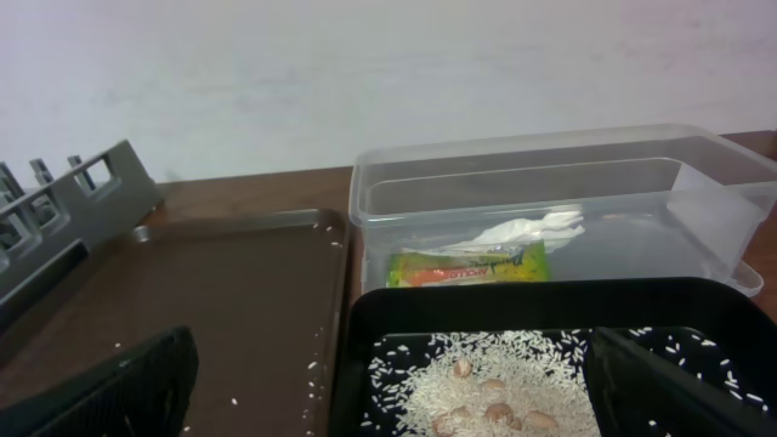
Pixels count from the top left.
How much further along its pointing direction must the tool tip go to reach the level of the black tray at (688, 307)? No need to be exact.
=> About 16 cm.
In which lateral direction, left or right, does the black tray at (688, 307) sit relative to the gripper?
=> From what I can see, right.
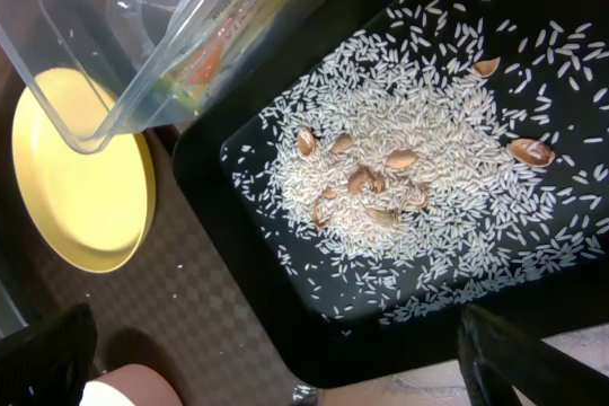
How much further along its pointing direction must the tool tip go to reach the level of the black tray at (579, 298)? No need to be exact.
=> About 7 cm.
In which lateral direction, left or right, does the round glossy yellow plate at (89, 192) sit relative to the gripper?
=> From what I can see, left.
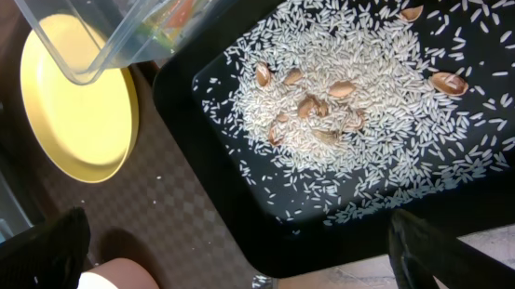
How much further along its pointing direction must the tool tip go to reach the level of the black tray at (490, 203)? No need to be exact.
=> About 7 cm.
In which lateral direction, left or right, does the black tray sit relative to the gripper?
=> From what I can see, right.
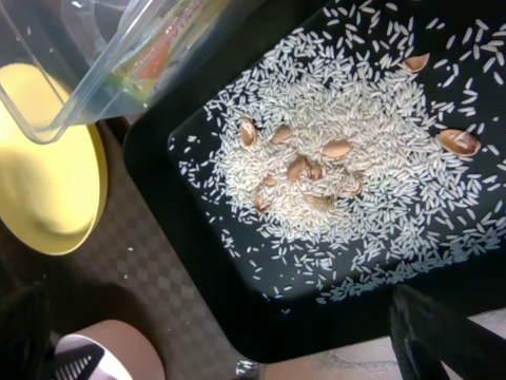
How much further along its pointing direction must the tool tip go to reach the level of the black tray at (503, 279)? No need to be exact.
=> About 7 cm.
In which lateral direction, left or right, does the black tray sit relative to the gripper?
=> From what I can see, right.
